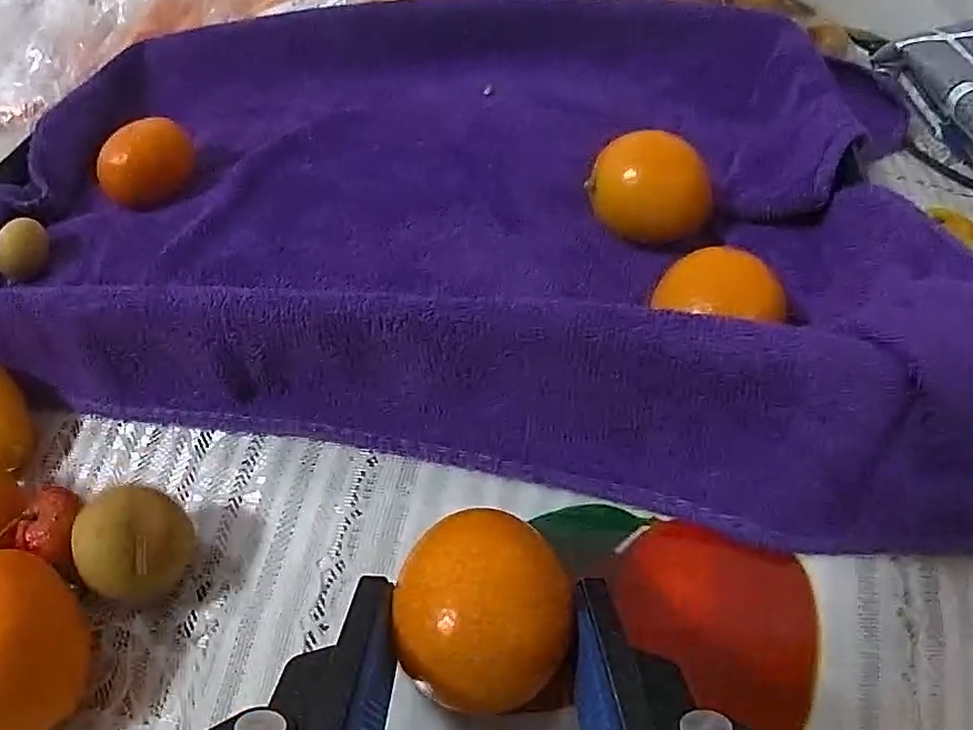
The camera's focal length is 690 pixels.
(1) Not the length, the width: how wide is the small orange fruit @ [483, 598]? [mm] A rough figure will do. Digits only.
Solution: 30
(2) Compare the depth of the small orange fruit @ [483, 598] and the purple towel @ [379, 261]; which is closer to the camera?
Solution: small orange fruit
